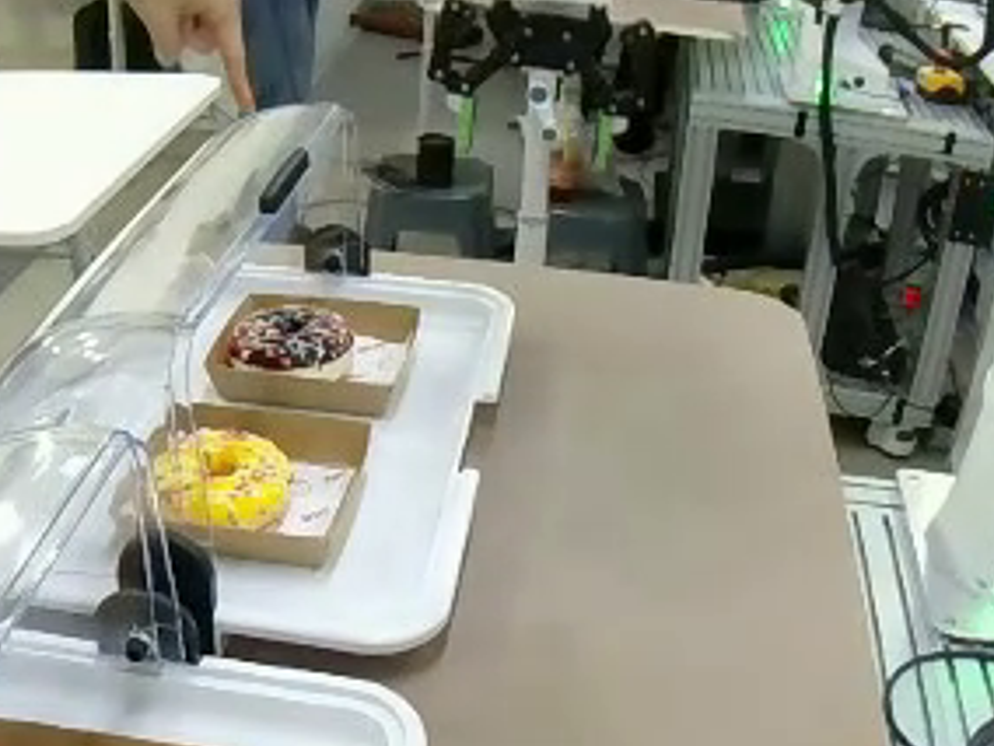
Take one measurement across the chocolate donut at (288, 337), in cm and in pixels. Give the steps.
Physical size ~ 9.3 cm
Edge pixels: (232, 337), (355, 337)
Size in the image = 355 - 232 = 123 px
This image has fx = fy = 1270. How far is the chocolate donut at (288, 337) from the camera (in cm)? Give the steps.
Depth = focal length * physical size / size in the image = 1270 * 9.3 / 123 = 96.0 cm
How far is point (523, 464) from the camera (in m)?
0.864
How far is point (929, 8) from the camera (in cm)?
256.1
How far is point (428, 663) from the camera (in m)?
0.702
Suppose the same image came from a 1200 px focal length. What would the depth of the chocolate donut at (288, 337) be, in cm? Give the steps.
Depth = focal length * physical size / size in the image = 1200 * 9.3 / 123 = 90.7 cm
